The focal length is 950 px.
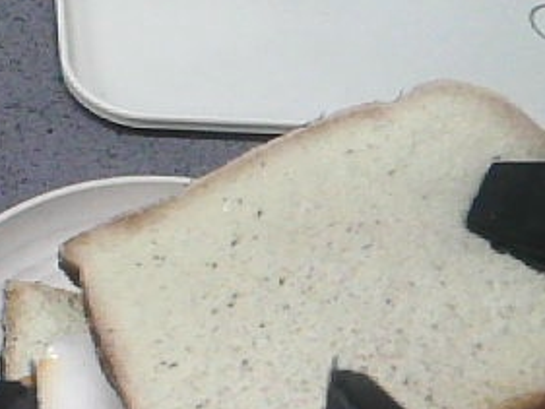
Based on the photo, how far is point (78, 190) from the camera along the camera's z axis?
33.9cm

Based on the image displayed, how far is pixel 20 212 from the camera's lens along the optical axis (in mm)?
326

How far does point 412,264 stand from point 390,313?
16 mm

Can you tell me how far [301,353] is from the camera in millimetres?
239

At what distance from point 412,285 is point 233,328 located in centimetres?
5.0

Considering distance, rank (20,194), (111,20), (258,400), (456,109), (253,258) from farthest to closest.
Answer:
(111,20)
(20,194)
(456,109)
(253,258)
(258,400)

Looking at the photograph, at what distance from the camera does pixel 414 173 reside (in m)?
0.276

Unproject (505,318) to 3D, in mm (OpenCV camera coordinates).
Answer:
(59, 30, 253)

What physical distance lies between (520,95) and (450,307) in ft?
0.843

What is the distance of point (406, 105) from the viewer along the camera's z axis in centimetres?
29.0

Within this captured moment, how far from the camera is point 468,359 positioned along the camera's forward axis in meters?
0.250

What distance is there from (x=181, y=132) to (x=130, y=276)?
166 millimetres

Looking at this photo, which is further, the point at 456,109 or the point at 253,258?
the point at 456,109

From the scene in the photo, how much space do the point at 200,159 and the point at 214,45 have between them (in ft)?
0.240

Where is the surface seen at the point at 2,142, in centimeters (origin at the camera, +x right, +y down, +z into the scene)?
(-10.9, -2.5, 37.8)

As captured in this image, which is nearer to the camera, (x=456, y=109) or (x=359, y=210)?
(x=359, y=210)

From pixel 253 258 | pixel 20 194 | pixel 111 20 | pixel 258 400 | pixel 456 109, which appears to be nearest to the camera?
pixel 258 400

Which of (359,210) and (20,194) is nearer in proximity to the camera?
(359,210)

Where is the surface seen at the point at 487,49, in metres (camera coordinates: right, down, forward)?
(0.110, -0.080, 0.505)

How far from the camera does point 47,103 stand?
39.8cm

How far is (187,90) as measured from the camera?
0.427 meters

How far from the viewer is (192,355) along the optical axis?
23.5 centimetres
